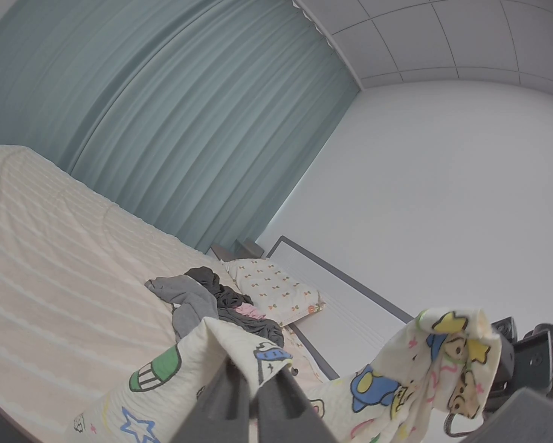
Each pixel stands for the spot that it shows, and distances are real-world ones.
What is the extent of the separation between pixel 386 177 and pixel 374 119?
79.7cm

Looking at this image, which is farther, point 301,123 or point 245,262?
point 301,123

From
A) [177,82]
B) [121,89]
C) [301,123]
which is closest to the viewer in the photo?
[121,89]

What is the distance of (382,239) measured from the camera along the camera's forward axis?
107.8cm

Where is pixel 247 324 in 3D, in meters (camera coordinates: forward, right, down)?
(0.731, -0.112, 0.425)

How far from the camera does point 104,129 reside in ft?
3.222

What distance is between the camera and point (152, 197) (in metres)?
1.309

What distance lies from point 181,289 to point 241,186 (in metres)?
1.260

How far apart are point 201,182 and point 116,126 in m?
0.777

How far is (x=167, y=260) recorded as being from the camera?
823 mm

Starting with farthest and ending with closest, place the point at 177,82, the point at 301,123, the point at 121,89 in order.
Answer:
1. the point at 301,123
2. the point at 177,82
3. the point at 121,89

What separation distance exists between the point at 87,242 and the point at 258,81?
1711 millimetres

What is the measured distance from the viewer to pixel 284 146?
1.815 meters

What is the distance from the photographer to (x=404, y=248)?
964 mm

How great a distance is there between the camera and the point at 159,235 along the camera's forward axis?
41.22 inches

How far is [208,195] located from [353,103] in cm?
197.8

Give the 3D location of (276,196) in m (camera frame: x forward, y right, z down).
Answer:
(1.923, 0.001, -0.244)

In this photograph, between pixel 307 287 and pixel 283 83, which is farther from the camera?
pixel 283 83

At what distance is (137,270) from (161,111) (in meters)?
1.208

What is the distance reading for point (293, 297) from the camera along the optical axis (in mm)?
1026

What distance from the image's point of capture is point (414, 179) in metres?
1.131

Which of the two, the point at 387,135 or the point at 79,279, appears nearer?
the point at 79,279

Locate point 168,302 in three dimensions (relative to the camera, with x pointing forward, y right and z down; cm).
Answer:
(52.9, -34.0, 25.7)
